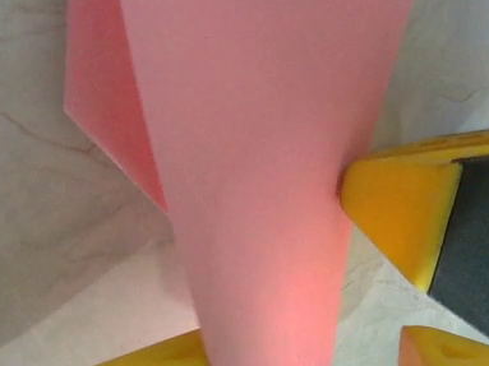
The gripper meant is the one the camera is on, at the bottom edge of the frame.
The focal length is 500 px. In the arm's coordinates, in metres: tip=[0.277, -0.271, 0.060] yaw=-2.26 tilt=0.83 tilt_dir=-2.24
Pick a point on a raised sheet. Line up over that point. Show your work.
Raised sheet: at (266, 111)
Spot straight below the gripper: (192, 270)
Error right in the image ≈ 0.025 m
Error up in the image ≈ 0.031 m
Image right, in the arm's axes = (cos(yaw), sin(yaw)) = (cos(-2.26), sin(-2.26)) = (-0.636, -0.772)
Image up, in the arm's axes = (-sin(yaw), cos(yaw)) = (0.772, -0.636)
Move = error right · image right + error up · image up = 0.025 · (-0.636, -0.772) + 0.031 · (0.772, -0.636) = (0.008, -0.039) m
Target = tip + move = (0.277, -0.271) + (0.008, -0.039) = (0.285, -0.310) m
Distance to move = √(0.008² + (-0.039)²) = 0.040 m
Lined up before moving (within 0.02 m)? 0.040 ≥ 0.02, so no
